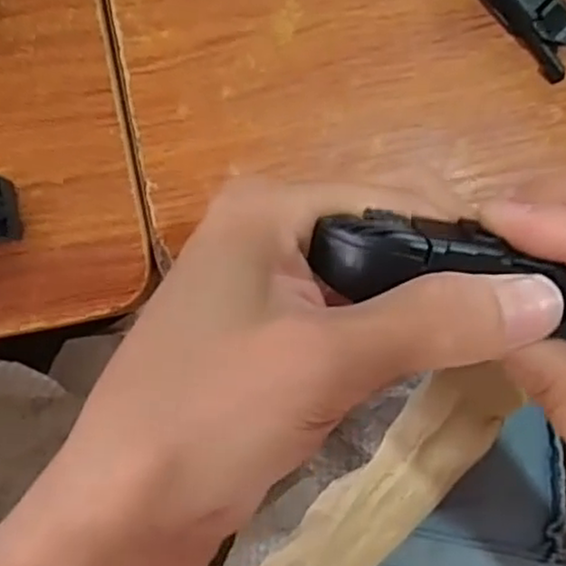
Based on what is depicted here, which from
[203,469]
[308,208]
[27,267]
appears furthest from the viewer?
[27,267]

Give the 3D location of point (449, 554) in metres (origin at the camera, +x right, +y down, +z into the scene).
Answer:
(0.083, 0.136, 0.353)

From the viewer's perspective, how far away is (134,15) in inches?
9.48

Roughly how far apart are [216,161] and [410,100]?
69 millimetres

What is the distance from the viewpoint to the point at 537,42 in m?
0.24

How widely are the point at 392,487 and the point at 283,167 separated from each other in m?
0.12

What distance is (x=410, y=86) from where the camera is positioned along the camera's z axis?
24.5cm

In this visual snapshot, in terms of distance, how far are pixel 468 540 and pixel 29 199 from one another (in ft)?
0.85

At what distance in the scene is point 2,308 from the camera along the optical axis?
0.794ft

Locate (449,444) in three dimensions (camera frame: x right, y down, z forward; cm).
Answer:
(6.8, 6.6, 28.8)

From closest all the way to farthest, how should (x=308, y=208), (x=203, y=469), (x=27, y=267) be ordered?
(x=203, y=469) < (x=308, y=208) < (x=27, y=267)

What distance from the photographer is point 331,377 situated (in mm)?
136

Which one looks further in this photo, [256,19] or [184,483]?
[256,19]

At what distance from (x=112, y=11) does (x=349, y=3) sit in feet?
0.26

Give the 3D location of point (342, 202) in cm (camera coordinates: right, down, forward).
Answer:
(1.4, -1.9, 16.6)

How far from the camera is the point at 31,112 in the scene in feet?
0.79

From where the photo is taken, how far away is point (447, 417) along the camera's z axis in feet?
0.94

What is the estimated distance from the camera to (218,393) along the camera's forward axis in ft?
0.46

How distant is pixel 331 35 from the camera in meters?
0.24

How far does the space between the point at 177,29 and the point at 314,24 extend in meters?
0.05

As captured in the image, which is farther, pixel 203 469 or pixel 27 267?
pixel 27 267

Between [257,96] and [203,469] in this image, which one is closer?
[203,469]

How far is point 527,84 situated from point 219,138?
0.11m
